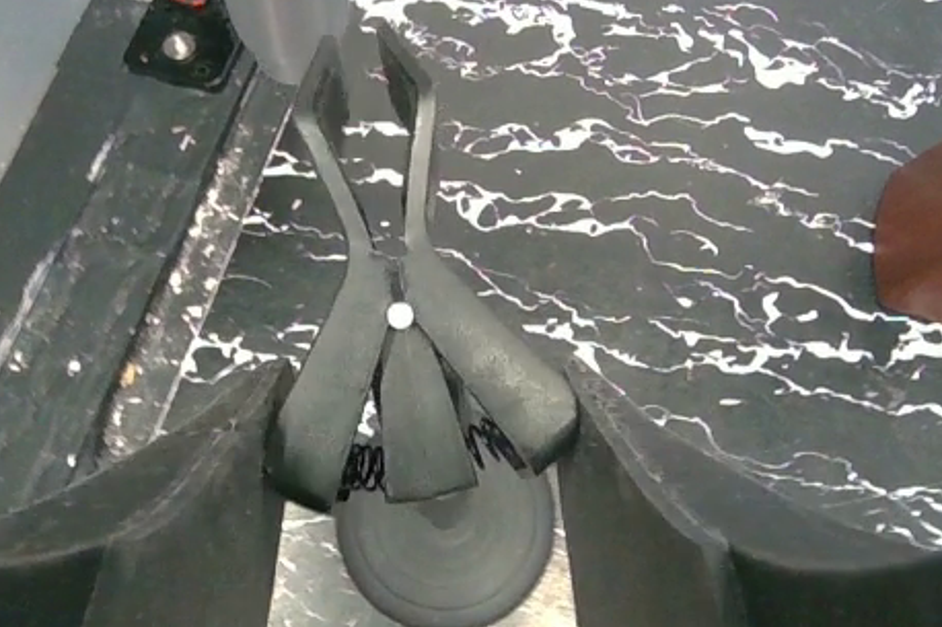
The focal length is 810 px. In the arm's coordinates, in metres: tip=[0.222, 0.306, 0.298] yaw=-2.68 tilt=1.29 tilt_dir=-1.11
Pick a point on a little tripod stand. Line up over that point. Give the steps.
Little tripod stand: at (447, 554)
Where the gripper would land: (424, 380)
Offset right in the picture ≈ 0.011 m
Offset up in the picture ≈ -0.005 m
Picture right, in the arm's axes = (cos(yaw), sin(yaw)) = (cos(-2.68), sin(-2.68)) = (-0.895, -0.445)
Picture up, in the arm's axes = (-sin(yaw), cos(yaw)) = (0.445, -0.895)
Move = offset right × picture right + offset up × picture up = 0.011 × (-0.895, -0.445) + (-0.005) × (0.445, -0.895) = (-0.012, 0.000) m
Goal = tip + move = (0.222, 0.306) + (-0.012, 0.000) = (0.210, 0.306) m
Length of the move = √((-0.012)² + 0.000²) = 0.012 m
Already lined up (within 0.02 m)? 0.012 < 0.02, so yes
